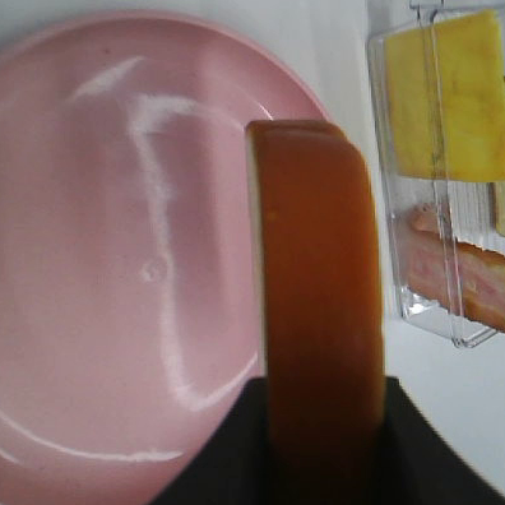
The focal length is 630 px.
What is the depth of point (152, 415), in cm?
28.2
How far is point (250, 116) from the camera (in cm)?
29.1
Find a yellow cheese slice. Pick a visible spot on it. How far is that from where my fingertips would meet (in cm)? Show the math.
Where the fingertips would meet: at (317, 421), depth ≈ 12.1 cm
Yellow cheese slice: at (466, 42), depth ≈ 30.3 cm
Ahead = object depth - fingertip depth = 30.3 - 12.1 = 18.2 cm
Right of the fingertips ≈ 7.1 cm
Down from the fingertips ≈ -13.4 cm
Straight-line distance = sqrt(ahead^2 + right^2 + down^2) = sqrt(18.2^2 + 7.1^2 + (-13.4)^2) = 23.7 cm
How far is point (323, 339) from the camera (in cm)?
9.1
